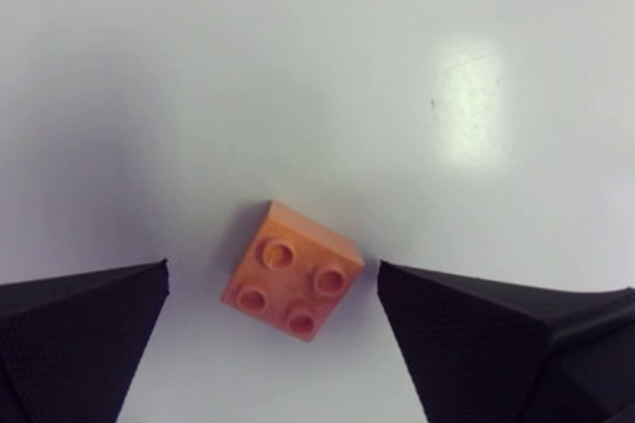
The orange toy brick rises 2cm from the table.
